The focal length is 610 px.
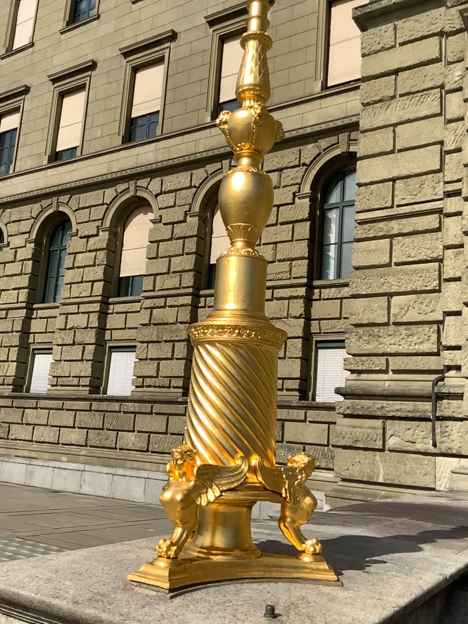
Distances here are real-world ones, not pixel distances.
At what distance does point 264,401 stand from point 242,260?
61 cm

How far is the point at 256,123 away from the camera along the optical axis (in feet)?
9.04

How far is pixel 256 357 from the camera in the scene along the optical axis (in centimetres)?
250

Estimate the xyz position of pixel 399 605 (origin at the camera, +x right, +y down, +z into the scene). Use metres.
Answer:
(0.58, 1.02, 2.11)

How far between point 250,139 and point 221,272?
24.6 inches

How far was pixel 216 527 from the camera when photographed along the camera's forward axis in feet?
7.66

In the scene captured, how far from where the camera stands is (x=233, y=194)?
269 centimetres

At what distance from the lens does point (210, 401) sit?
2409 millimetres

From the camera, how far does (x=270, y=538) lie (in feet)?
8.25

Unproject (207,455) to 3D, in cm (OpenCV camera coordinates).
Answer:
(-10, 55, 235)

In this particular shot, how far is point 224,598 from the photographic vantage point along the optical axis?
6.54ft

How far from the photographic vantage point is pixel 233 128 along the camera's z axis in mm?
2775

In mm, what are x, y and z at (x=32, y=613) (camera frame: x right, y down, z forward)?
(-684, 1022, 2064)

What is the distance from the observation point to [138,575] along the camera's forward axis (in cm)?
212

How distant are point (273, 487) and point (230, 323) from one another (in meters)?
0.68
